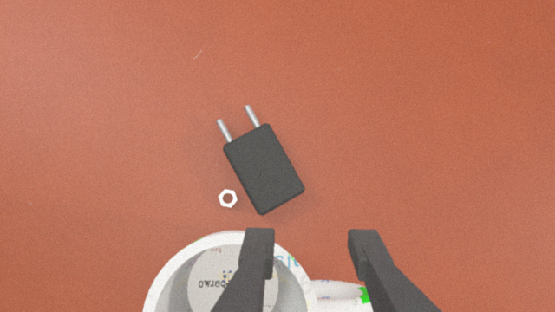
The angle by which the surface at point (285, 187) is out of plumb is 90 deg.
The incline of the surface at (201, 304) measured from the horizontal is 0 deg.
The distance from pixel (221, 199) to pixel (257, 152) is 36 mm.
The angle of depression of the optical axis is 81 deg.
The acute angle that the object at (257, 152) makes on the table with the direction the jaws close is 60 deg.
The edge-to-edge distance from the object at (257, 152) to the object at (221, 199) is 6 mm.
